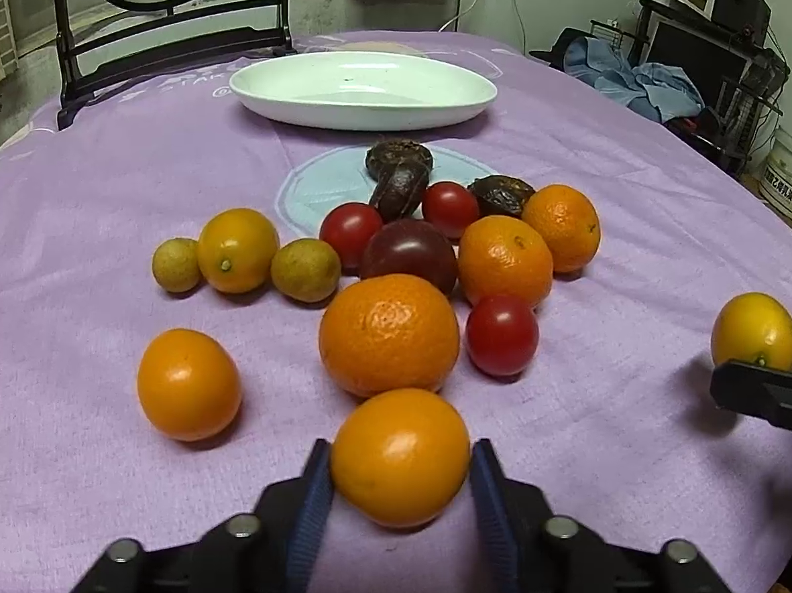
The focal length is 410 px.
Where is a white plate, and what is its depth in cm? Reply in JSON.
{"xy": [316, 89], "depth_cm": 37.4}
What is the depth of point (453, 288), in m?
0.165
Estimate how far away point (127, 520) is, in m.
0.104
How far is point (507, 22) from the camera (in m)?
1.088
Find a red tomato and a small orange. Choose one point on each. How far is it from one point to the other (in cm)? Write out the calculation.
Red tomato: at (502, 327), depth ≈ 14.1 cm
Small orange: at (391, 331), depth ≈ 11.8 cm
Gap in the image plane ≈ 3.8 cm
Depth gap = 14.1 - 11.8 = 2.3 cm
Straight-line distance = sqrt(gap in the image plane^2 + depth gap^2) = sqrt(3.8^2 + 2.3^2) = 4.4 cm
